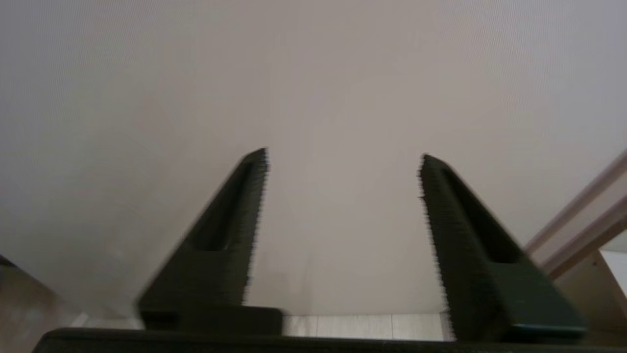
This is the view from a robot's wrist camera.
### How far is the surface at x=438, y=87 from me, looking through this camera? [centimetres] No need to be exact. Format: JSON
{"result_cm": 33}

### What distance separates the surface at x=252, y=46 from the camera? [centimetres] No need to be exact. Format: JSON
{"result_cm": 29}

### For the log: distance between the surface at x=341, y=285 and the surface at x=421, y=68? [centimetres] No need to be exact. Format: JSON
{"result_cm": 52}

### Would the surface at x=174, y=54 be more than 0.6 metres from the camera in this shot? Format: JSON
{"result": false}

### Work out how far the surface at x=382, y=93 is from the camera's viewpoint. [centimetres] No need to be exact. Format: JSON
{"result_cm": 33}

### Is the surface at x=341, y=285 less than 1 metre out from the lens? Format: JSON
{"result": true}

